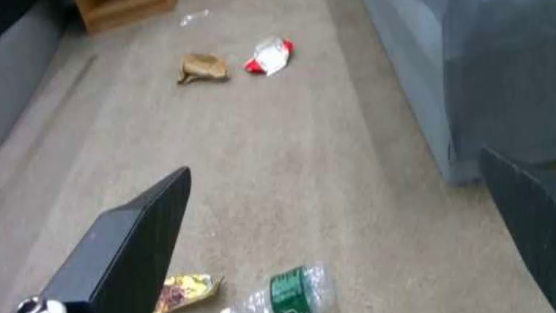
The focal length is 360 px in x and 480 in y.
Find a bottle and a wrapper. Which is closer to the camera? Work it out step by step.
Bottle: at (280, 300), depth ~ 52.6 cm
Wrapper: at (181, 293), depth ~ 62.8 cm
Compare the depths: 52.6 < 62.8
Closer: bottle
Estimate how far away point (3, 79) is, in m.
1.192
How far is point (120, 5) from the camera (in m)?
1.645
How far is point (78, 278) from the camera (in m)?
0.075
